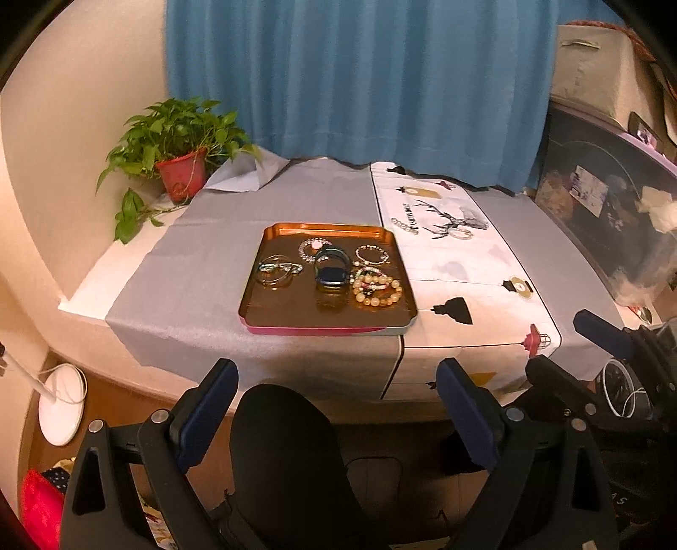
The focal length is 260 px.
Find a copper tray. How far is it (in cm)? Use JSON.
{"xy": [295, 310], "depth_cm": 37.5}
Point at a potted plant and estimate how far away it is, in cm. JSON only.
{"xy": [180, 142], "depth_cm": 50.7}
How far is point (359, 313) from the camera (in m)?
0.375
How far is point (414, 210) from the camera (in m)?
0.615
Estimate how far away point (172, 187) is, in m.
0.570
